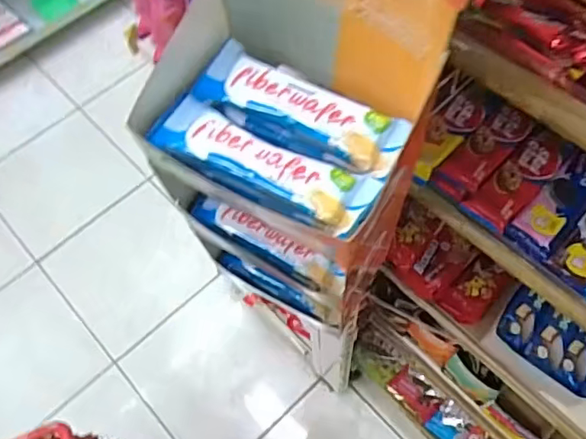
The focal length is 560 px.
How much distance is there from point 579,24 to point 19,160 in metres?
1.76

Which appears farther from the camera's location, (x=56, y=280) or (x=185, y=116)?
(x=56, y=280)

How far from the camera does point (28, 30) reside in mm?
1812

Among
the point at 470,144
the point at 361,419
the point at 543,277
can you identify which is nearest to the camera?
the point at 543,277

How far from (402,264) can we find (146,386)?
2.967 ft

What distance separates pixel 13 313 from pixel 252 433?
765 millimetres

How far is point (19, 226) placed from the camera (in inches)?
65.91

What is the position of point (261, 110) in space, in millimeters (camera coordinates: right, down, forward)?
(-20, -68, 350)

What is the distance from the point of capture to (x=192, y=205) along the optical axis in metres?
0.46

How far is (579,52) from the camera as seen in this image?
39.9cm

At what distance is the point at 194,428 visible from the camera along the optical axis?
1357 millimetres

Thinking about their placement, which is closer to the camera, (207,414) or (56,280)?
(207,414)

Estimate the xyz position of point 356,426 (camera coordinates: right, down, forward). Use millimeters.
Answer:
(150, 489, 1324)

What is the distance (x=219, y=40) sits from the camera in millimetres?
366

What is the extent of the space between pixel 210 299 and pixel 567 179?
1.03 metres

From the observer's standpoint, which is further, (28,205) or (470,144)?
(28,205)

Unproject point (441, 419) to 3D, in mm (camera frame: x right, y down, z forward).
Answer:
(304, 410, 1148)

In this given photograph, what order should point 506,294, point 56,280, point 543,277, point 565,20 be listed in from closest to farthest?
1. point 565,20
2. point 543,277
3. point 506,294
4. point 56,280

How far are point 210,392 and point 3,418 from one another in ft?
2.00

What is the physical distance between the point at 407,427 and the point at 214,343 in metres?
0.51

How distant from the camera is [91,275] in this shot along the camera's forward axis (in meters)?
1.58

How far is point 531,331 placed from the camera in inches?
30.08

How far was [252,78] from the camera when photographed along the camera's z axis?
1.158 feet
